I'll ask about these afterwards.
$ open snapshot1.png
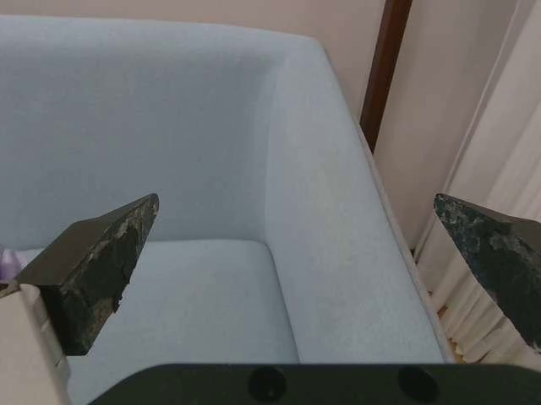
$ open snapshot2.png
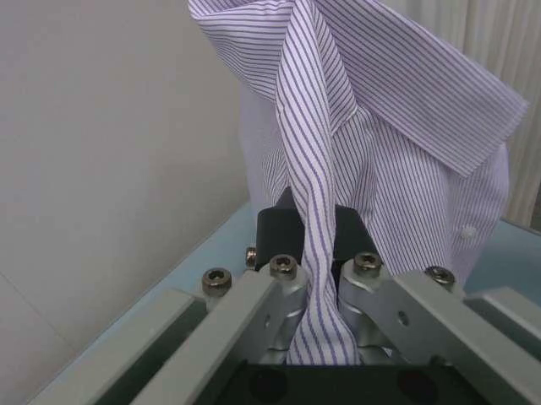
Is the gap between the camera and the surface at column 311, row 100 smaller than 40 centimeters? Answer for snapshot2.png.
Yes
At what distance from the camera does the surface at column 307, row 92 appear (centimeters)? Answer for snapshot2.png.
15.1 centimeters
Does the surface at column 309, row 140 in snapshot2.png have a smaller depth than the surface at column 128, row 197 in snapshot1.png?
Yes
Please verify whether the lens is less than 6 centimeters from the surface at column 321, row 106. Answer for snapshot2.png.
No
